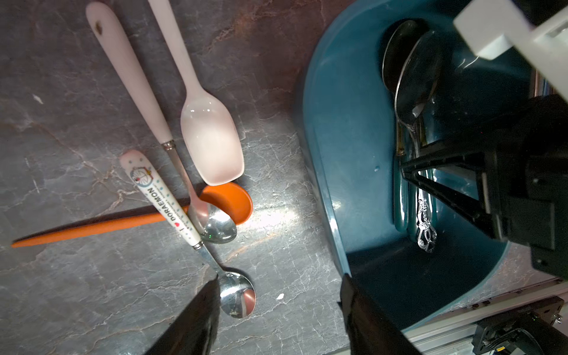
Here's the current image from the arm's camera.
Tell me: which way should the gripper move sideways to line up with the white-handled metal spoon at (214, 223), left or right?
left
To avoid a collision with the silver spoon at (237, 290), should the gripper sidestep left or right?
right
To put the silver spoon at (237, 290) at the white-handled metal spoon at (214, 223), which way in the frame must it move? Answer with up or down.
up
